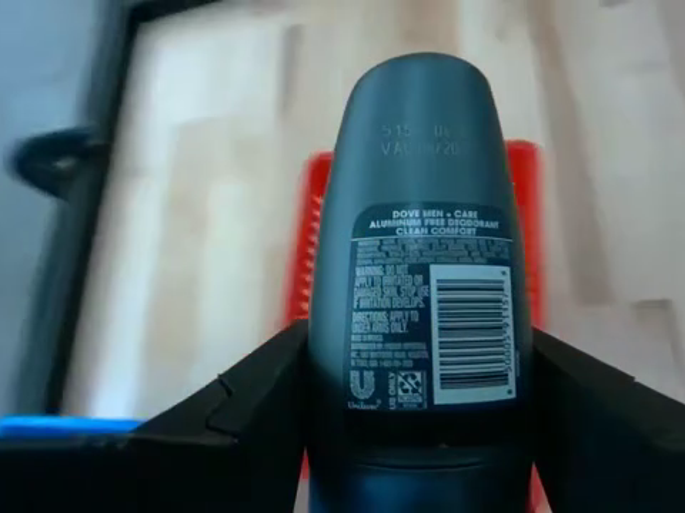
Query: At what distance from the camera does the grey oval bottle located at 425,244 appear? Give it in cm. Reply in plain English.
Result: Measured from the camera, the grey oval bottle located at 425,244 is 8.8 centimetres away.
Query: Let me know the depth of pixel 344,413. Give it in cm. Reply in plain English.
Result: Pixel 344,413 is at a depth of 8.1 centimetres.
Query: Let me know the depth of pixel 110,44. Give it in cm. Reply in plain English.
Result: The camera is separated from pixel 110,44 by 41.0 centimetres.
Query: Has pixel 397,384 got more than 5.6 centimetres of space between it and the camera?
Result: Yes
